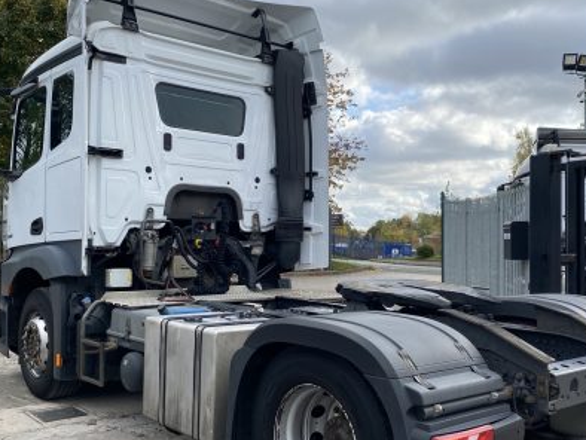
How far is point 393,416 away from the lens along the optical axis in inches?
105

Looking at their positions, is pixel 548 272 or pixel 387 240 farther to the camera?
pixel 387 240

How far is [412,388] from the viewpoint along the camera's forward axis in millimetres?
2661

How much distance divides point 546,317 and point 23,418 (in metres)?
4.03

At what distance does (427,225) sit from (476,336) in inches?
2778

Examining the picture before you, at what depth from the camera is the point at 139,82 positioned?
5.64 m

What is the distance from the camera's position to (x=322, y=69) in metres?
6.64

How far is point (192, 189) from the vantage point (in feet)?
19.3

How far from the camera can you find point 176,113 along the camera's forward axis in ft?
19.3

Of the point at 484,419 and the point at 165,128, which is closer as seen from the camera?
the point at 484,419

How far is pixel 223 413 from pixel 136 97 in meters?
2.90

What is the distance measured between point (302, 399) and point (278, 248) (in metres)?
3.22

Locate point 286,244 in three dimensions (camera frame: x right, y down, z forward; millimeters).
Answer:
(-63, 231, 6450)

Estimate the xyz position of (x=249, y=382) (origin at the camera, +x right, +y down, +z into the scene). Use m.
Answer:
(-0.23, 0.85, 3.57)

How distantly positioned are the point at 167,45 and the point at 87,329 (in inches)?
95.3

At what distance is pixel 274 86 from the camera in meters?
6.41

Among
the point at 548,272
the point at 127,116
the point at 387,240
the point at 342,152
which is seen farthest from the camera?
the point at 387,240

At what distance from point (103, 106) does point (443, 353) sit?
3.62m

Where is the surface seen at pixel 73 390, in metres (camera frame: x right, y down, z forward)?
(-1.90, 1.47, 5.90)

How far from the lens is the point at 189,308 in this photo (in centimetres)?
496

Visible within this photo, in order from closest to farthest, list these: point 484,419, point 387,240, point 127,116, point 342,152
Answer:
point 484,419, point 127,116, point 342,152, point 387,240

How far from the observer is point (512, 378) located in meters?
3.24

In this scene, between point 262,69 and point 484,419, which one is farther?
point 262,69
